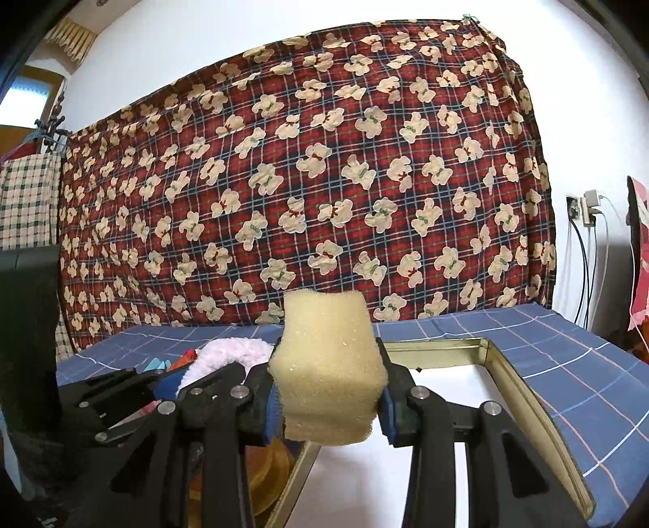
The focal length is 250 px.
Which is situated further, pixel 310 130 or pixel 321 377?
pixel 310 130

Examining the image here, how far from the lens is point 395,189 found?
1.596ft

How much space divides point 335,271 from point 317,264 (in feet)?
0.132

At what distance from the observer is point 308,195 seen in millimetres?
493

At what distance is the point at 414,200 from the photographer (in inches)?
19.68

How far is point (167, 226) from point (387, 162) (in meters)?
0.540

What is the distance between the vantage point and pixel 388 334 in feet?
1.542

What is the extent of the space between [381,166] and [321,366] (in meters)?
0.497

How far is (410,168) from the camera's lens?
47.5 cm

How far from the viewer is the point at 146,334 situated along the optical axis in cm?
51.9

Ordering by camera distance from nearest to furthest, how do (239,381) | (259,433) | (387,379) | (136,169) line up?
(259,433) → (387,379) → (239,381) → (136,169)

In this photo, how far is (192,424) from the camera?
2.47 inches

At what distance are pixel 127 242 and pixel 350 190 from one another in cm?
62.1

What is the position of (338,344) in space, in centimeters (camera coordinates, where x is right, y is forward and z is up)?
(0.4, 9.1, -2.4)

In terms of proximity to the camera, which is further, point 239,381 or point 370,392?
point 239,381

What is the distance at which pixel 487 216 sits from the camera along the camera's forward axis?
479mm

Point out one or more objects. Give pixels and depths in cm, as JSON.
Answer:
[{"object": "scrunchie", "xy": [231, 353], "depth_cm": 15.2}, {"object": "yellow sponge block", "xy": [329, 366], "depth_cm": 8.2}, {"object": "gold-rimmed white tray", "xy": [523, 390], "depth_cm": 16.5}]

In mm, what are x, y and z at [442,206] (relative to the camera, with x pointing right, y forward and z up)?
(254, 492, 161)
